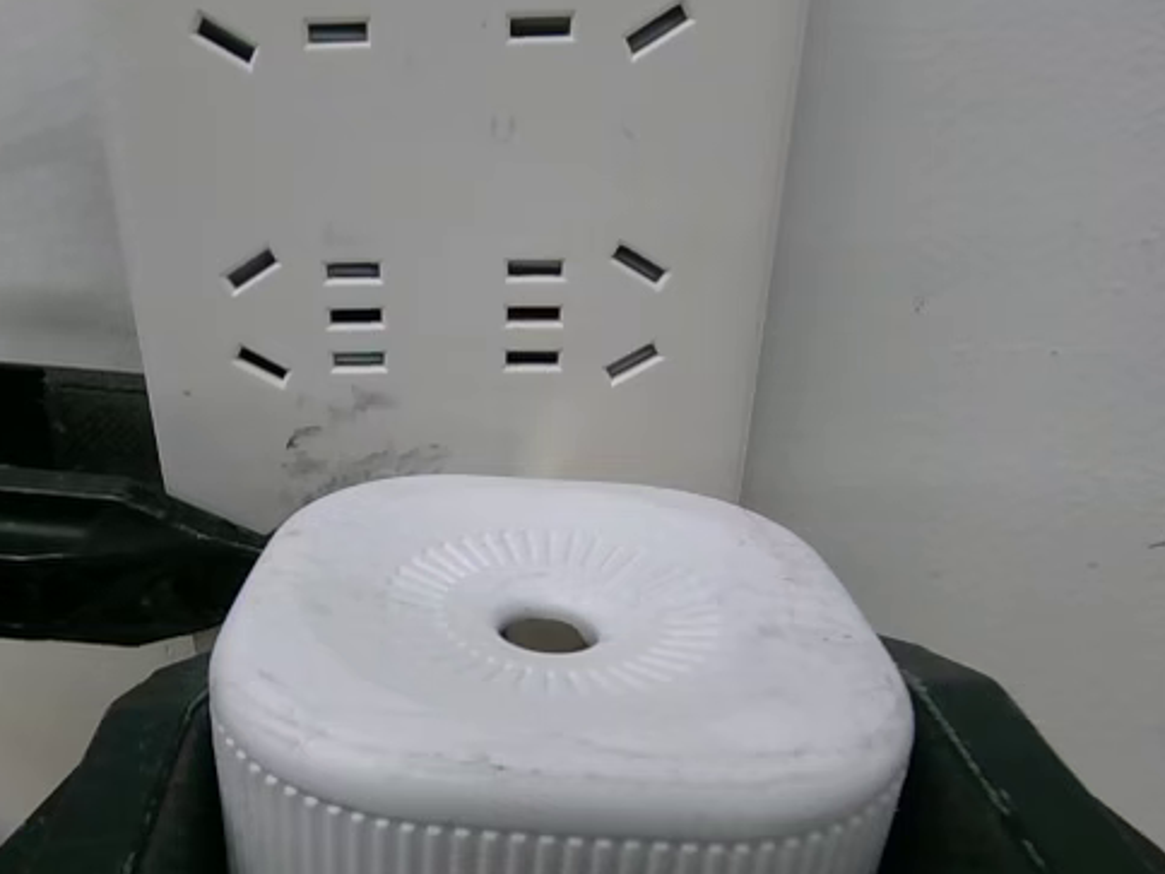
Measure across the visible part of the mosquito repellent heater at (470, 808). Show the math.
Actual size ≈ 5.0 cm
Edges: (222, 808), (896, 808)
Apparent size = 896 − 222 = 674 px
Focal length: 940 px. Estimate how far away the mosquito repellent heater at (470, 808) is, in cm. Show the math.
Distance from the camera = focal length × actual size ÷ apparent size = 940 × 5.0 ÷ 674 = 7.0 cm
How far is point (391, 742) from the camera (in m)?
0.064
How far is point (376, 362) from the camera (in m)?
0.116
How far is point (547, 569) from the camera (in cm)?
9.2
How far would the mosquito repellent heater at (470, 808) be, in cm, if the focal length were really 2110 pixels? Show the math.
Distance from the camera = focal length × actual size ÷ apparent size = 2110 × 5.0 ÷ 674 = 15.7 cm
